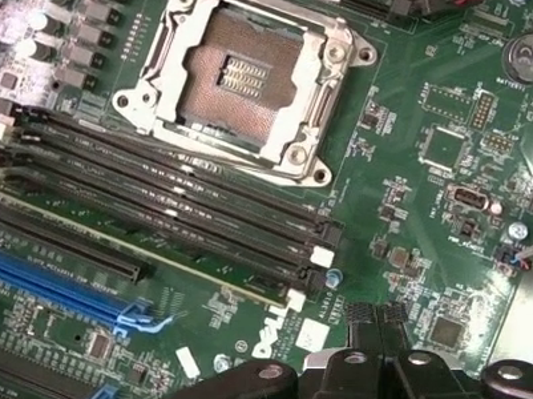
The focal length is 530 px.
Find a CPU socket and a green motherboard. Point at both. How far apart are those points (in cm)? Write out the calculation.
CPU socket: pixel (242, 79), depth ≈ 23.0 cm
Green motherboard: pixel (443, 152), depth ≈ 22.7 cm
Offset in the image plane ≈ 9.3 cm
Depth offset = 23.0 − 22.7 = 0.3 cm
Total distance = √(offset in the image plane² + depth offset²) = √(9.3² + 0.3²) = 9.3 cm
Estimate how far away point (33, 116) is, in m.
0.226
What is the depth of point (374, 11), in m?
0.225
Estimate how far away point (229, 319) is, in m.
0.231
